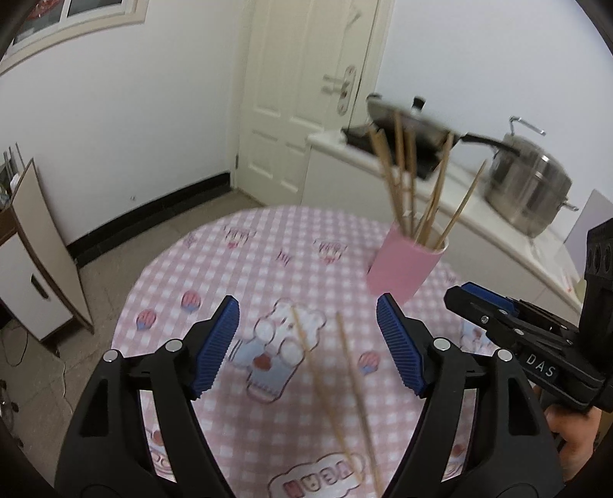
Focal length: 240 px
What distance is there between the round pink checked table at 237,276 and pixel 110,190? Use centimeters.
about 134.5 cm
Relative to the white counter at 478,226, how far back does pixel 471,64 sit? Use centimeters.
about 8.7 cm
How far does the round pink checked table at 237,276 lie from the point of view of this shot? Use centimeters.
about 31.5 cm
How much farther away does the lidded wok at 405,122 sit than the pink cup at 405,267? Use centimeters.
about 24.4 cm
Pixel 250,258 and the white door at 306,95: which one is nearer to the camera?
pixel 250,258
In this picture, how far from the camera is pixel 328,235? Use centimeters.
about 41.3 cm
